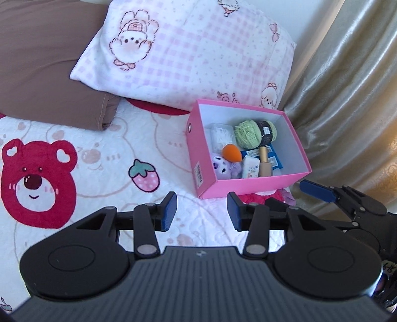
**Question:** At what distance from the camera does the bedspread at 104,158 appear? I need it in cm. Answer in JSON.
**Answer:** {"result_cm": 37.7}

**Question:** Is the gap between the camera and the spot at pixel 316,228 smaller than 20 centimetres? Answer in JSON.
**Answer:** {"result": true}

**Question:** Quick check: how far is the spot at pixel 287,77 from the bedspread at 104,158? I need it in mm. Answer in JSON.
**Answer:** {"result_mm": 650}

